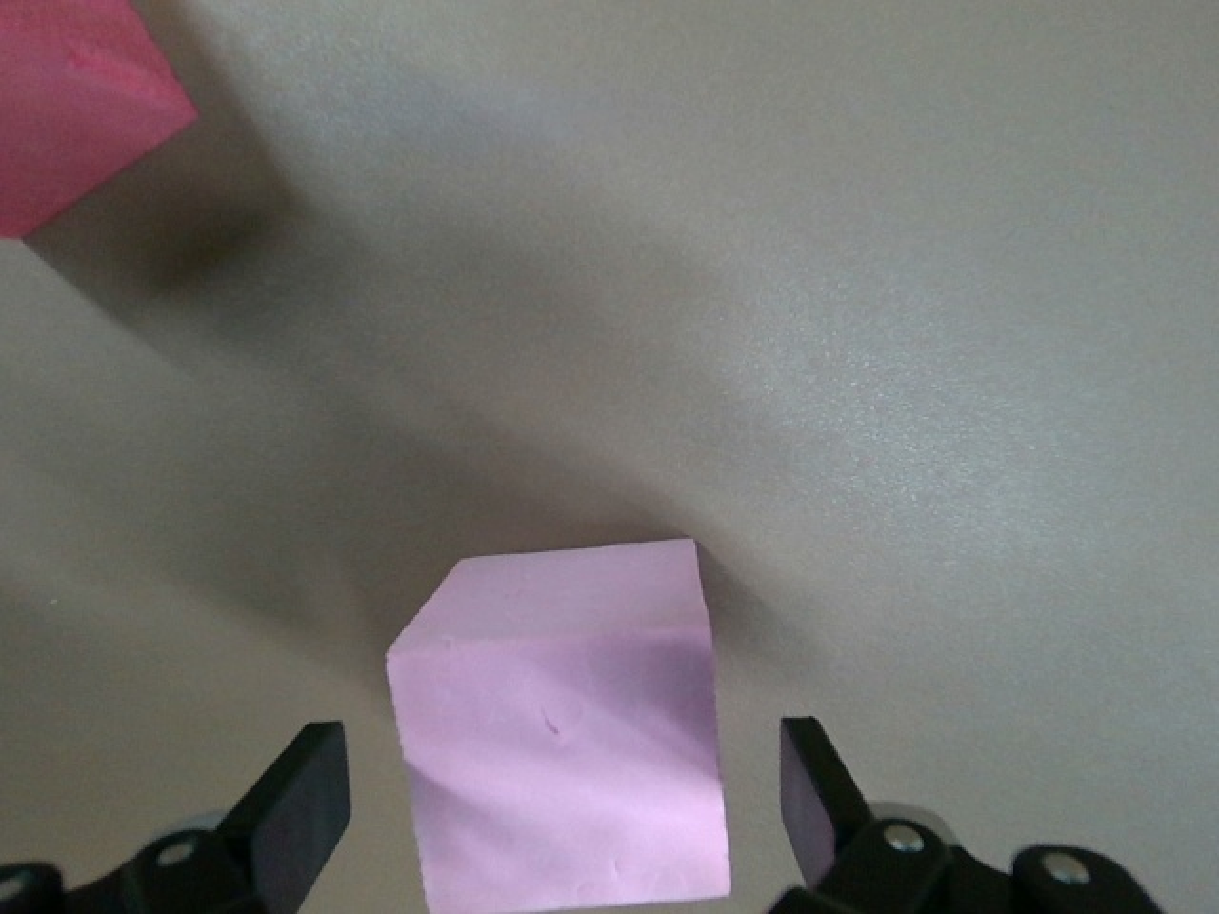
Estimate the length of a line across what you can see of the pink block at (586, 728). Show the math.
Real span ≈ 6.2 cm
Opposite edges: (400, 743), (715, 718)
Apparent span = sqrt((715 - 400)^2 + (743 - 718)^2) = 316 px
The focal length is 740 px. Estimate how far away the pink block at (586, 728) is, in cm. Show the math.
Depth = focal length * real span / apparent span = 740 * 6.2 / 316 = 14.5 cm
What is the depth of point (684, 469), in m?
0.194
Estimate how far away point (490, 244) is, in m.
0.186
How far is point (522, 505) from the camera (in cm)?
19.7
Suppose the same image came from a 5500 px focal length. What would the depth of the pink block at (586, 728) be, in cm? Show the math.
Depth = focal length * real span / apparent span = 5500 * 6.2 / 316 = 107.9 cm
